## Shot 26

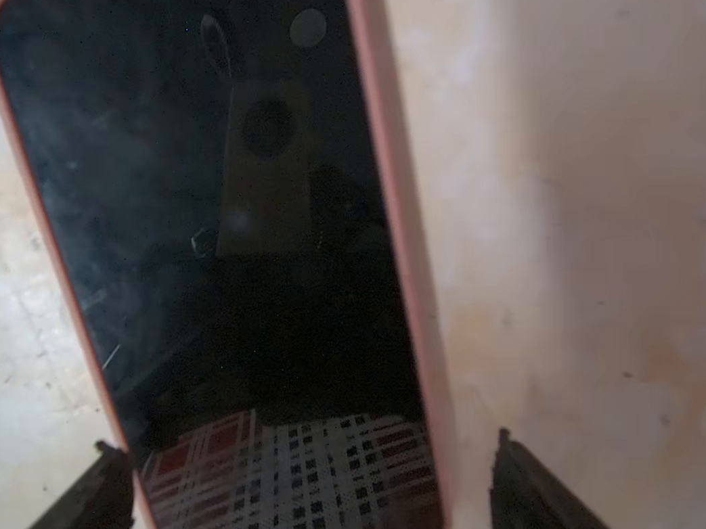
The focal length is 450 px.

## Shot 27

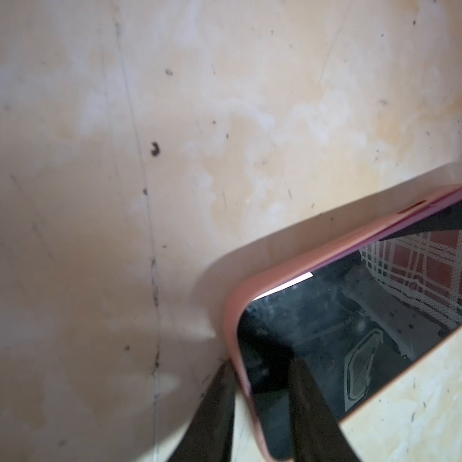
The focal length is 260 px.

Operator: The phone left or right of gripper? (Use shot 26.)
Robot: Left.
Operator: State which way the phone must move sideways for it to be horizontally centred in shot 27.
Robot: Left.
